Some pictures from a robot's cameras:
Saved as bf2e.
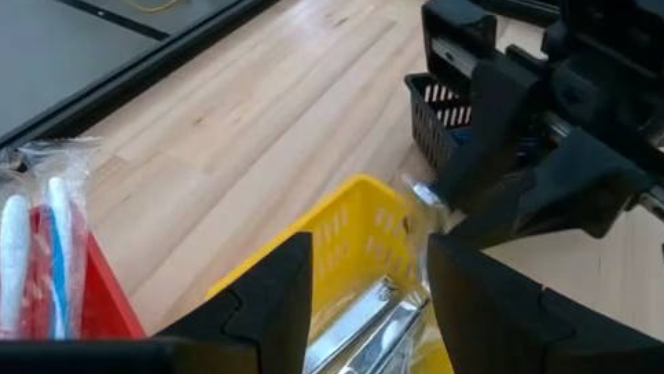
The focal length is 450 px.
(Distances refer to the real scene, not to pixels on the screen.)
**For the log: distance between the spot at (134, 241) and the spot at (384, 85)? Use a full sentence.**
The actual distance between the spot at (134, 241) and the spot at (384, 85) is close to 25.2 cm.

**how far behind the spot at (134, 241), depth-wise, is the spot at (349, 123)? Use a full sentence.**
The offset in depth of the spot at (349, 123) relative to the spot at (134, 241) is 9.3 cm.

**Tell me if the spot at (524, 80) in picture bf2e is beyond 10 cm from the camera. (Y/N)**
Y

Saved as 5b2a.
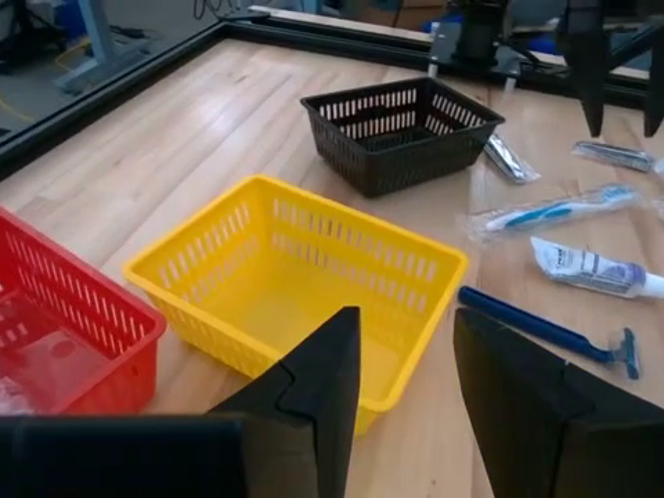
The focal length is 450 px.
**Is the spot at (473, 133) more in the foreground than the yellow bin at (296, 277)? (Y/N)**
N

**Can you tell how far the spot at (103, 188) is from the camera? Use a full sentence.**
The photo places the spot at (103, 188) at a depth of 37.9 cm.

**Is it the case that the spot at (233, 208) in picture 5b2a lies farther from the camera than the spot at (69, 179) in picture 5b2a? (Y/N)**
N

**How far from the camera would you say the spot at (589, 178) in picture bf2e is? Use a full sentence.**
The z-distance from the camera to the spot at (589, 178) in picture bf2e is 16.7 cm.

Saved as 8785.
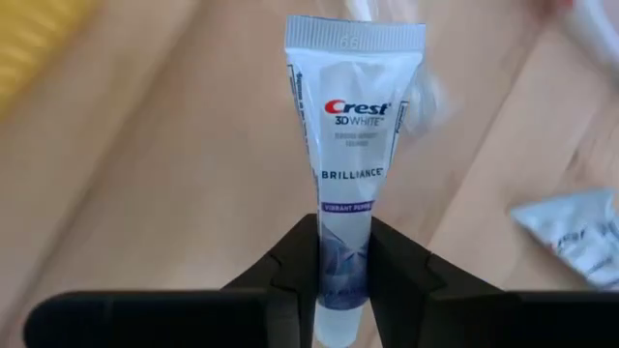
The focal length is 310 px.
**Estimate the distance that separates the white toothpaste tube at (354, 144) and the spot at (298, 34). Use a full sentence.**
The spot at (298, 34) lies at a distance from the white toothpaste tube at (354, 144) of about 2.8 cm.

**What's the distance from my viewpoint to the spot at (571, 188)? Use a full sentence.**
The spot at (571, 188) lies at roughly 15.7 cm from the camera.

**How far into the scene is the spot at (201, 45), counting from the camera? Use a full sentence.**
In this image, the depth of the spot at (201, 45) is roughly 12.7 cm.

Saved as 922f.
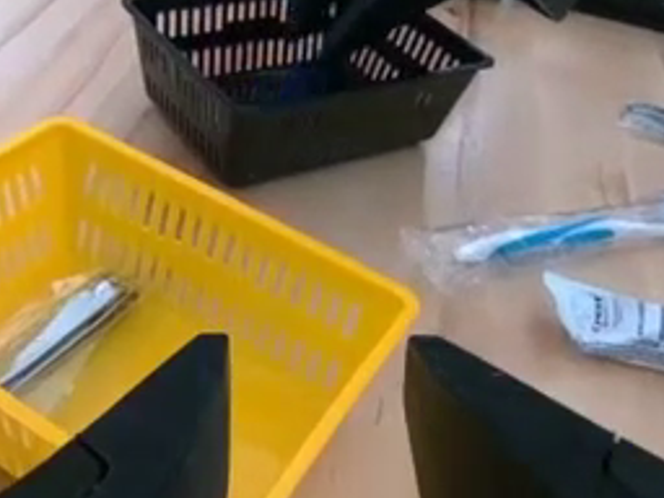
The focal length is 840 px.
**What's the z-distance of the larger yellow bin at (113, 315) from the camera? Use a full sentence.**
The range from the camera to the larger yellow bin at (113, 315) is 30.2 cm.

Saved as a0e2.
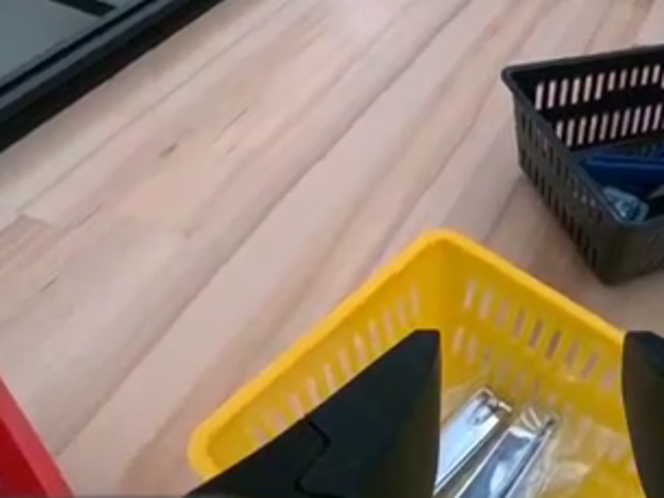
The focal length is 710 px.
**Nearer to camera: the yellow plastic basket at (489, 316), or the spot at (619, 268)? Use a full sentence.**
Of the yellow plastic basket at (489, 316) and the spot at (619, 268), the camera is closer to the yellow plastic basket at (489, 316).

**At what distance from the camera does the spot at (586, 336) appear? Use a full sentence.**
The camera sees the spot at (586, 336) at a depth of 21.6 cm.

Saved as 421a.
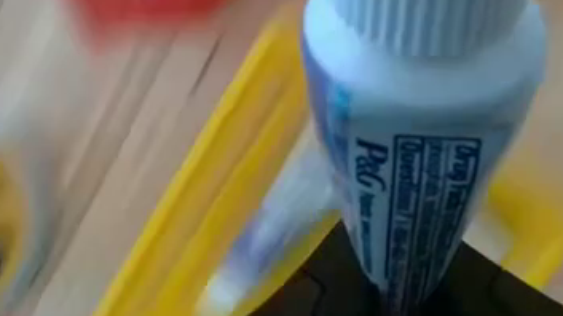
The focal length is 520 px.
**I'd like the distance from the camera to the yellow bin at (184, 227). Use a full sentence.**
From where the picture was taken, the yellow bin at (184, 227) is about 19.5 cm away.

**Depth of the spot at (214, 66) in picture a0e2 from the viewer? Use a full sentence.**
By my estimate, the spot at (214, 66) in picture a0e2 is 41.4 cm from the camera.

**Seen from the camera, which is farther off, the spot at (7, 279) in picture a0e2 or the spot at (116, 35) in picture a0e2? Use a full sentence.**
Out of the spot at (7, 279) in picture a0e2 and the spot at (116, 35) in picture a0e2, the one further from the camera is the spot at (116, 35) in picture a0e2.

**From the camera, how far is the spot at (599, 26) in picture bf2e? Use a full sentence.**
The camera sees the spot at (599, 26) in picture bf2e at a depth of 16.3 cm.

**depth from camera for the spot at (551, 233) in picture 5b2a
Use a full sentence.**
The range from the camera to the spot at (551, 233) in picture 5b2a is 36.0 cm.

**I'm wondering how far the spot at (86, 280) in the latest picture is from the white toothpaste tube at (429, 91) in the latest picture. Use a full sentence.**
The real-world distance between the white toothpaste tube at (429, 91) in the latest picture and the spot at (86, 280) in the latest picture is approximately 26.2 cm.

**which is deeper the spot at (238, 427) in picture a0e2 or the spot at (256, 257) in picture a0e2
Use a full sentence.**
Of the spot at (238, 427) in picture a0e2 and the spot at (256, 257) in picture a0e2, the more remote from the camera is the spot at (256, 257) in picture a0e2.

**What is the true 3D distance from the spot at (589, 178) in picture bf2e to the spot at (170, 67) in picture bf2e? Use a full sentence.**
A string stretched from the spot at (589, 178) in picture bf2e to the spot at (170, 67) in picture bf2e would measure 35.0 cm.

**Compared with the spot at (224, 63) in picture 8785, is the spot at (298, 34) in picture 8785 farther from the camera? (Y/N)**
N

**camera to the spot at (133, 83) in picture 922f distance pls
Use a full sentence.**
The spot at (133, 83) in picture 922f is at a depth of 44.0 cm.

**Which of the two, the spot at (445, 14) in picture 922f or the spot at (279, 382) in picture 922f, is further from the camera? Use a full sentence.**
Of the spot at (445, 14) in picture 922f and the spot at (279, 382) in picture 922f, the one sitting further away is the spot at (445, 14) in picture 922f.

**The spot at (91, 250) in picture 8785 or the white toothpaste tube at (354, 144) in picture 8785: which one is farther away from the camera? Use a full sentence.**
Looking at the spot at (91, 250) in picture 8785 and the white toothpaste tube at (354, 144) in picture 8785, the one further back is the spot at (91, 250) in picture 8785.

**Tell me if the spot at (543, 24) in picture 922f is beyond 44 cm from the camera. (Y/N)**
Y

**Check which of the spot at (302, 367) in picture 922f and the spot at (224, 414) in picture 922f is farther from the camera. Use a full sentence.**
Of the two, the spot at (302, 367) in picture 922f and the spot at (224, 414) in picture 922f, the farther is the spot at (302, 367) in picture 922f.

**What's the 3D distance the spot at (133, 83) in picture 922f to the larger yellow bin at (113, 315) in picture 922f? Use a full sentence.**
The spot at (133, 83) in picture 922f and the larger yellow bin at (113, 315) in picture 922f sit about 17.9 cm from each other.

